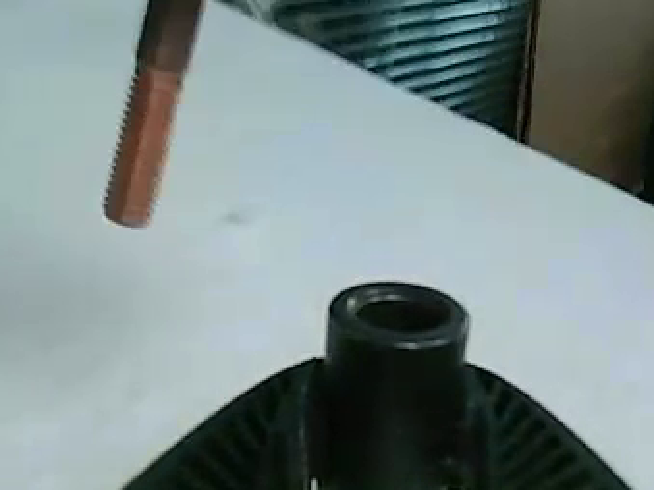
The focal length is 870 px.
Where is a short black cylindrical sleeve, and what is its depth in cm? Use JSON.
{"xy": [394, 454], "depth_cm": 12.3}
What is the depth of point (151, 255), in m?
0.375
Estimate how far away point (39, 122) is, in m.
0.464
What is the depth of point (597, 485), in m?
0.103
